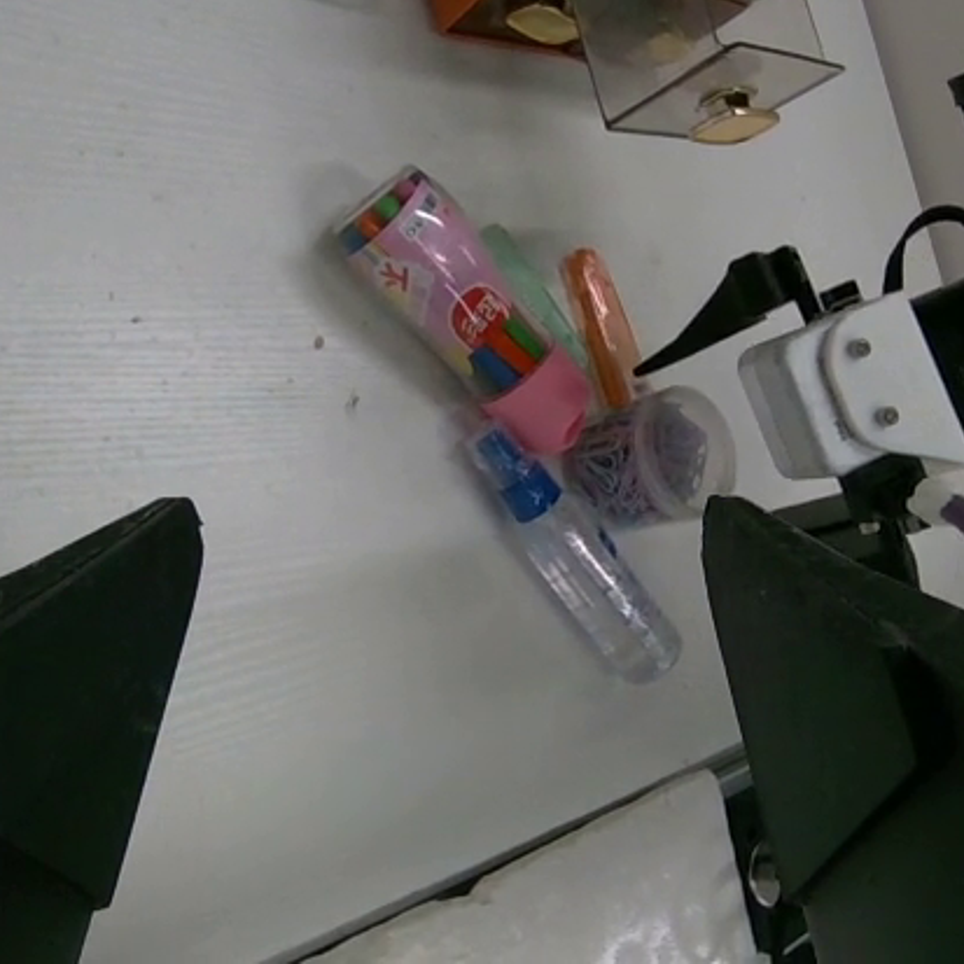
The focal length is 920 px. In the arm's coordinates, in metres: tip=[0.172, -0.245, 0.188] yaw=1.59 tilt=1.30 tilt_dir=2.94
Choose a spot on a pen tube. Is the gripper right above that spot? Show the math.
Pen tube: pixel (453, 290)
Where the gripper would land: (110, 625)
Offset right in the picture ≈ 0.103 m
Offset up in the picture ≈ 0.130 m
Picture right, in the arm's axes = (cos(yaw), sin(yaw)) = (cos(1.59), sin(1.59)) = (-0.019, 1.000)
Picture up, in the arm's axes = (-sin(yaw), cos(yaw)) = (-1.000, -0.019)
Move = offset right × picture right + offset up × picture up = 0.103 × (-0.019, 1.000) + 0.130 × (-1.000, -0.019) = (-0.132, 0.101) m
New position = tip + move = (0.172, -0.245) + (-0.132, 0.101) = (0.040, -0.144) m
Distance to move = √((-0.132)² + 0.101²) = 0.166 m
Lined up (within 0.02 m)? 0.166 ≥ 0.02, so no
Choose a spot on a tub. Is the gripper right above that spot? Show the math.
Tub: pixel (650, 460)
Where the gripper would land: (110, 625)
Offset right in the picture ≈ 0.198 m
Offset up in the picture ≈ 0.076 m
Picture right, in the arm's axes = (cos(yaw), sin(yaw)) = (cos(1.59), sin(1.59)) = (-0.019, 1.000)
Picture up, in the arm's axes = (-sin(yaw), cos(yaw)) = (-1.000, -0.019)
Move = offset right × picture right + offset up × picture up = 0.198 × (-0.019, 1.000) + 0.076 × (-1.000, -0.019) = (-0.080, 0.197) m
New position = tip + move = (0.172, -0.245) + (-0.080, 0.197) = (0.092, -0.048) m
Distance to move = √((-0.080)² + 0.197²) = 0.213 m
Lined up (within 0.02 m)? 0.213 ≥ 0.02, so no
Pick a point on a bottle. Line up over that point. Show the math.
Bottle: pixel (589, 575)
Where the gripper would land: (110, 625)
Offset right in the picture ≈ 0.185 m
Offset up in the picture ≈ 0.029 m
Picture right, in the arm's axes = (cos(yaw), sin(yaw)) = (cos(1.59), sin(1.59)) = (-0.019, 1.000)
Picture up, in the arm's axes = (-sin(yaw), cos(yaw)) = (-1.000, -0.019)
Move = offset right × picture right + offset up × picture up = 0.185 × (-0.019, 1.000) + 0.029 × (-1.000, -0.019) = (-0.033, 0.184) m
New position = tip + move = (0.172, -0.245) + (-0.033, 0.184) = (0.139, -0.061) m
Distance to move = √((-0.033)² + 0.184²) = 0.187 m
Lined up to begin with (within 0.02 m)? 0.187 ≥ 0.02, so no
